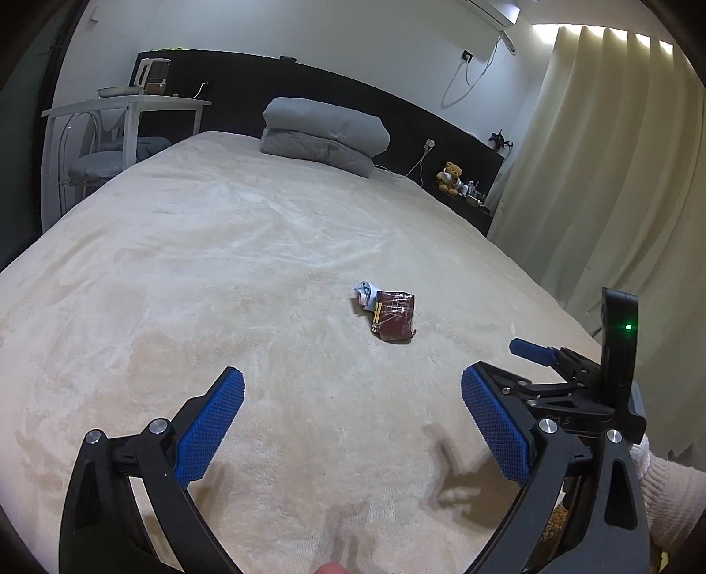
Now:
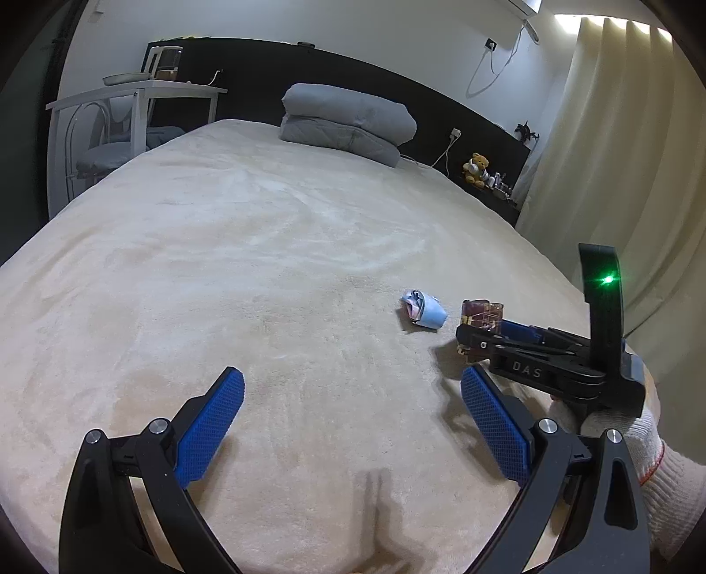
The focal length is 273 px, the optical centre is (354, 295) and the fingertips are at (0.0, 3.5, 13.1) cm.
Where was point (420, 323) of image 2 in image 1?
[367, 307]
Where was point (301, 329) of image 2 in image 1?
[271, 310]
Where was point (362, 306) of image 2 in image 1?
[320, 294]
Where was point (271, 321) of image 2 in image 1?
[248, 303]
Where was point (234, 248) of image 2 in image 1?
[220, 250]
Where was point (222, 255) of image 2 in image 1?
[210, 255]
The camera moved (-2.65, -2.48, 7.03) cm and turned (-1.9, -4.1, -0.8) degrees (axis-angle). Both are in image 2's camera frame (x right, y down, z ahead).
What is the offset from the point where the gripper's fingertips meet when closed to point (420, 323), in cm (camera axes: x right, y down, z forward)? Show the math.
In image 1: (367, 307)
Lens distortion: too large to triangulate
Estimated depth: about 27.8 cm
Right of the camera: about 6.9 cm
Down from the camera: about 2.9 cm
Offset = (right, down, depth) - fingertips = (6.9, 2.9, 27.8) - (0.0, 3.5, 13.1) = (6.9, -0.6, 14.7) cm
Is that point where the fingertips would close? no
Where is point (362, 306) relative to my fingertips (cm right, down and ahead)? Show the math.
In image 1: (320, 294)
Lens distortion: small
Corrected for the turn = (320, 294) rotated by (1.9, 4.1, 0.8) degrees = (340, 285)
Disparity in x = 340 - 362 = -22 px
Pixels from centre = 340 - 354 = -14 px
Depth = (focal length * move right - pixels from centre * move ahead) / disparity = (273 * (-2.65) - (-14) * 7.03) / (-22) = (-723.45 - (-98.42)) / (-22) = -625.03 / (-22) = 28.4 cm
Right of the camera = (x - centre x) * depth / focal length = (362 - 354) * 28.4 / 273 = 0.8 cm
Down from the camera = (y - centre y) * depth / focal length = (306 - 295) * 28.4 / 273 = 1.1 cm
Offset = (right, down, depth) - fingertips = (0.8, 1.1, 28.4) - (0.0, 3.5, 13.1) = (0.8, -2.4, 15.3) cm
Is that point where the fingertips would close? no
